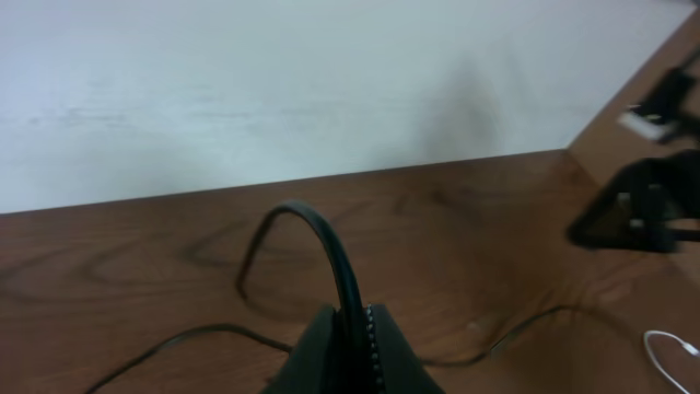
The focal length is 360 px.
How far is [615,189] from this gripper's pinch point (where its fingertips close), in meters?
0.263

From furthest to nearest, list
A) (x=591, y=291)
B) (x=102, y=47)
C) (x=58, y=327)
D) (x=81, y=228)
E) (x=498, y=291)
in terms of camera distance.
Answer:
(x=591, y=291)
(x=498, y=291)
(x=81, y=228)
(x=58, y=327)
(x=102, y=47)

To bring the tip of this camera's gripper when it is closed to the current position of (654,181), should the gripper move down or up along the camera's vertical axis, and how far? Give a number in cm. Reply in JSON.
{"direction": "up", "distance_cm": 4.5}

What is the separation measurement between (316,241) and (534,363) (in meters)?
0.355

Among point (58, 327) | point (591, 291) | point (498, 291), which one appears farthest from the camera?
point (591, 291)

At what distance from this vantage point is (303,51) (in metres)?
0.419

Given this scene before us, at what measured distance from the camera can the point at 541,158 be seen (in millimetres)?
848

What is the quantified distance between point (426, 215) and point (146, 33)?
0.474m

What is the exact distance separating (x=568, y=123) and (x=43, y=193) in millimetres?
962

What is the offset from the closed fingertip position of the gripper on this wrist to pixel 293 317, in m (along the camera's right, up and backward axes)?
(-0.074, -0.119, -0.355)

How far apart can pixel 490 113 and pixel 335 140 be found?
0.308 m

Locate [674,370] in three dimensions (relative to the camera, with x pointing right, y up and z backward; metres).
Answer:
(0.506, -0.272, -0.555)

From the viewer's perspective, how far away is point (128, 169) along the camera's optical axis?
45.3 centimetres

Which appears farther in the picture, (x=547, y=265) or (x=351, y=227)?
(x=547, y=265)

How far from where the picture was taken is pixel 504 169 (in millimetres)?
778

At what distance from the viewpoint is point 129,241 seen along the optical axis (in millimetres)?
454

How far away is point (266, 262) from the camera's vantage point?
19.21 inches

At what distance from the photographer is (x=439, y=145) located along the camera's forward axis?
676mm

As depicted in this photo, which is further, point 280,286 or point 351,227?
point 351,227

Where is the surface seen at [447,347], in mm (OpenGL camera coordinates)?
(129, -203, -479)

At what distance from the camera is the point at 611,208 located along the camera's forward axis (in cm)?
26.9

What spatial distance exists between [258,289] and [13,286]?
0.263 m

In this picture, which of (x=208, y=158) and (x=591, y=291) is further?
(x=591, y=291)

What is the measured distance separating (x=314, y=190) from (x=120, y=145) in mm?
278

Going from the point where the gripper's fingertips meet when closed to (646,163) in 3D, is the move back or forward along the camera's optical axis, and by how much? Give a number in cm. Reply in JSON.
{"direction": "forward", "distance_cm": 15.7}

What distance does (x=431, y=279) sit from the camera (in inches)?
21.35

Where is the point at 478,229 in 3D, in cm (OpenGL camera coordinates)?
(22.6, -5.7, -63.9)
